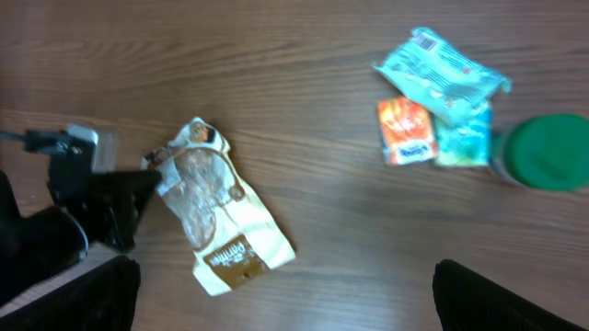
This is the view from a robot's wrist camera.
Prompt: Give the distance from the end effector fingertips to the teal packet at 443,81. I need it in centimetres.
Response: 28.6 centimetres from the fingertips.

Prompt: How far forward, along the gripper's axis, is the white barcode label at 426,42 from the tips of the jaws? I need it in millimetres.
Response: I'd say 279 millimetres.

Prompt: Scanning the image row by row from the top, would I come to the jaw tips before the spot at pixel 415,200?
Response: No.

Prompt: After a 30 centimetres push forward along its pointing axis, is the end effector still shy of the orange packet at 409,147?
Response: No

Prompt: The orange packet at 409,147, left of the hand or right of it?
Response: Should be right.

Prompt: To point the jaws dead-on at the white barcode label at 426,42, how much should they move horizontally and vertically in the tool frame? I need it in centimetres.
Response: Go 14.5 centimetres right and 5.7 centimetres up.

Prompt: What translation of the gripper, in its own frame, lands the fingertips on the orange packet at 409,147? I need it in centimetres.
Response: Go 12.9 centimetres right, 4.9 centimetres down and 23.6 centimetres forward.

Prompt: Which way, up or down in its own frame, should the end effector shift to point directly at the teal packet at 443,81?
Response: For pointing at the teal packet at 443,81, the required vertical shift in the gripper's frame is up.

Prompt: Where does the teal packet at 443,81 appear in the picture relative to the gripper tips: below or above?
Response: The teal packet at 443,81 appears above the gripper tips in the picture.

